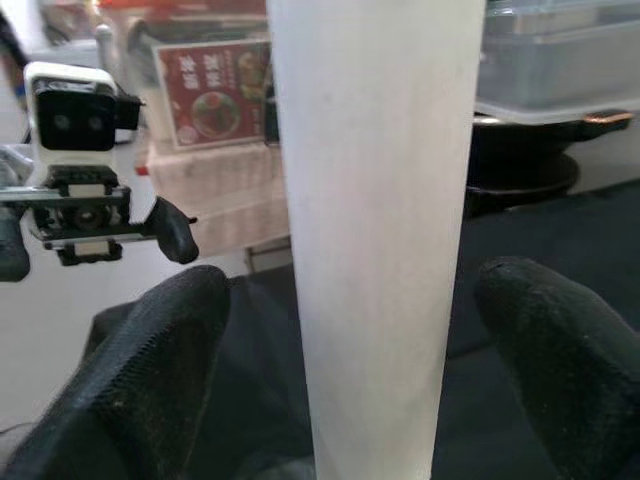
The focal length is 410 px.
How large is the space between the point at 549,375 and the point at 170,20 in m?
0.709

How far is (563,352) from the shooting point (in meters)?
0.068

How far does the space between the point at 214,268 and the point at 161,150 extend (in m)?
0.647

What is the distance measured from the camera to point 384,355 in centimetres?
8.1

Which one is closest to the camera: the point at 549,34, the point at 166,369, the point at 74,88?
the point at 166,369

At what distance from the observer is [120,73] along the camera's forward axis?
0.644m

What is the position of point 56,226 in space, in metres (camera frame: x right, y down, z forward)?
(-0.165, -0.006, 0.252)

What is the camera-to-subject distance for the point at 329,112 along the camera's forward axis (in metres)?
0.063

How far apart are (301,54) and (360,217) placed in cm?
2.7

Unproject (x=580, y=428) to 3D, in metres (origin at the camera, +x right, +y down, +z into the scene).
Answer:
(0.041, 0.030, 0.063)

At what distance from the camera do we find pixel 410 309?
0.254 ft

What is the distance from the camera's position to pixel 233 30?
65.4 cm

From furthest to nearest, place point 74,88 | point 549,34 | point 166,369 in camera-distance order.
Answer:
point 549,34
point 74,88
point 166,369

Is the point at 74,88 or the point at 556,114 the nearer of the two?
the point at 74,88

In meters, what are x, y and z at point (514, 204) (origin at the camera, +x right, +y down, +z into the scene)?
(0.327, -0.053, 0.683)

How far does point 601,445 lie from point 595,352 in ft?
0.044

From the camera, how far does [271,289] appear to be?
40.6cm

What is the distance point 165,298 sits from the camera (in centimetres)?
7.4

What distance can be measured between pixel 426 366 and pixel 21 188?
0.269 meters

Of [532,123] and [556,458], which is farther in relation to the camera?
[532,123]

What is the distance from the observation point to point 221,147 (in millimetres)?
694

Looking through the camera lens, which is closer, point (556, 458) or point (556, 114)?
point (556, 458)
